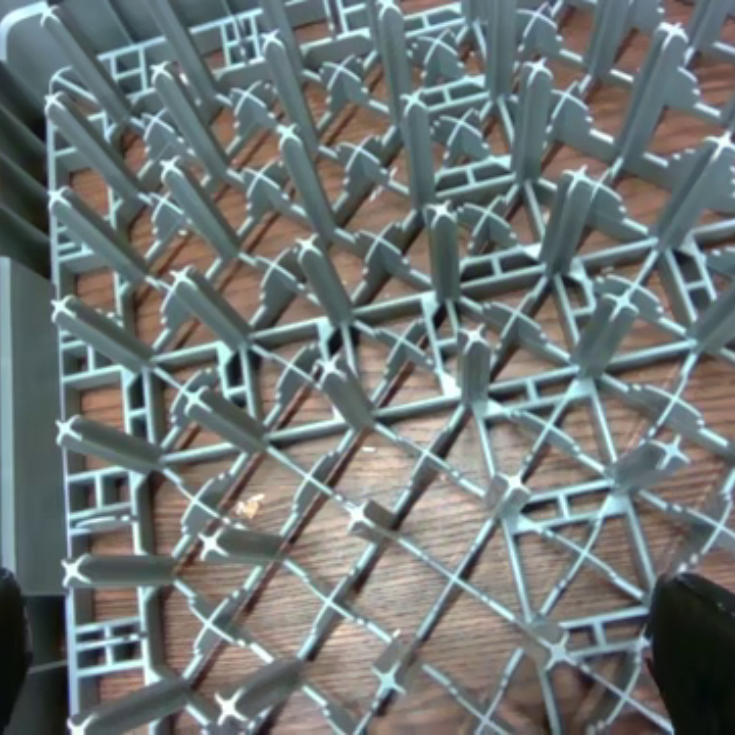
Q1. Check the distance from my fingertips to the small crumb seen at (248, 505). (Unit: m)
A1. 0.232 metres

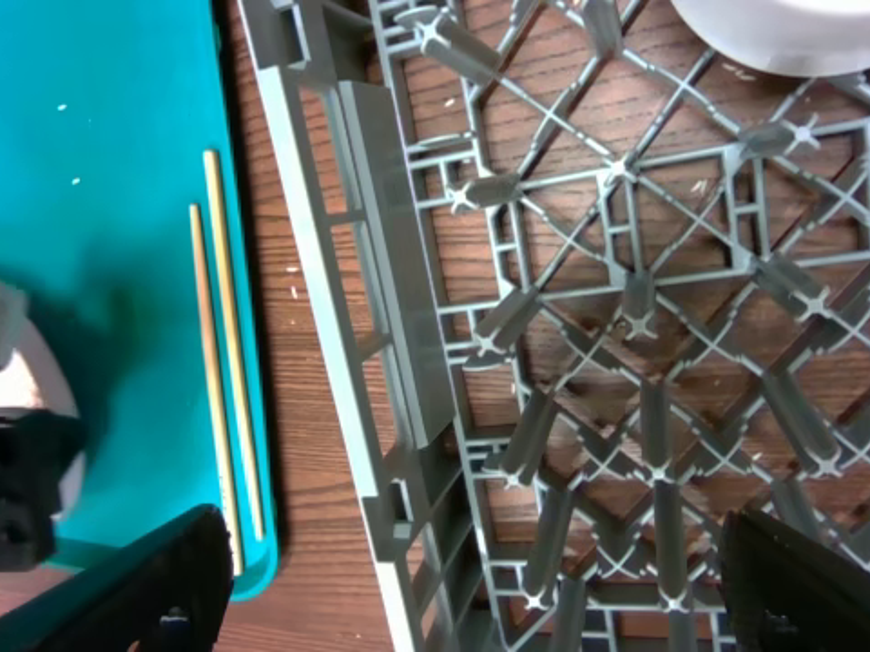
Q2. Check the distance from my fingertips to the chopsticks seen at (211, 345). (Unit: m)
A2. 0.300 metres

